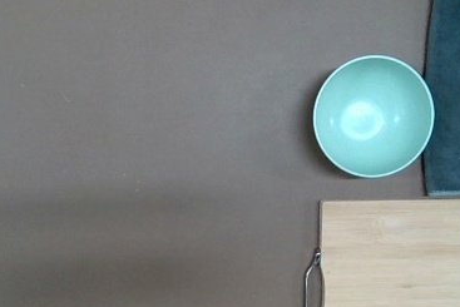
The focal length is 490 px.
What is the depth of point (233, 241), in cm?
60.3
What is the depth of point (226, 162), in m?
0.593
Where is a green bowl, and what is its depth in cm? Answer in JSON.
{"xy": [372, 112], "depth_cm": 57.2}
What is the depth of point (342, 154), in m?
0.567
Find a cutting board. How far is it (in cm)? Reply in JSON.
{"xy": [420, 300], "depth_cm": 59.7}
